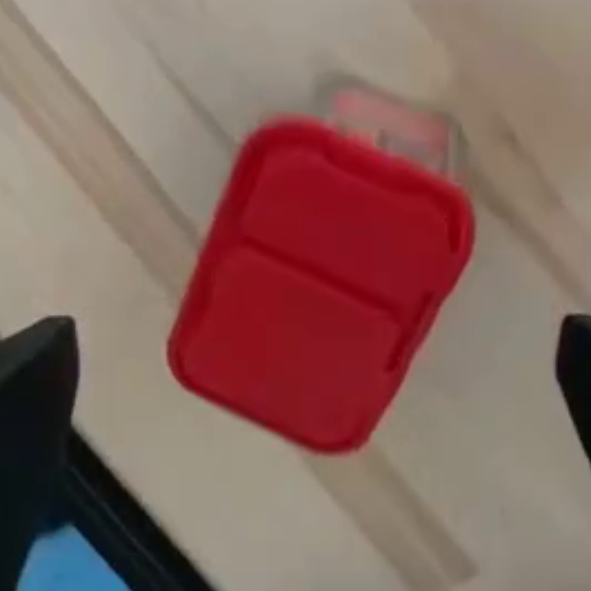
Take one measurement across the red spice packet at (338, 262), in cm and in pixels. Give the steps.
True span ~ 4.6 cm
Edge pixels: (219, 203), (435, 311)
Apparent span = sqrt((435 - 219)**2 + (311 - 203)**2) = 241 px
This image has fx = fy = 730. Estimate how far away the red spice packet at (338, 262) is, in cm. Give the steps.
Distance from the camera = focal length * true span / apparent span = 730 * 4.6 / 241 = 13.9 cm
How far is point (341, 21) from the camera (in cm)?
20.3
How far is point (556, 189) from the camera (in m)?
0.202
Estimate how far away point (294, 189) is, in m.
0.134
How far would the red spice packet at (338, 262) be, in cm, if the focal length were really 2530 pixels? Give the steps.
Distance from the camera = focal length * true span / apparent span = 2530 * 4.6 / 241 = 48.3 cm
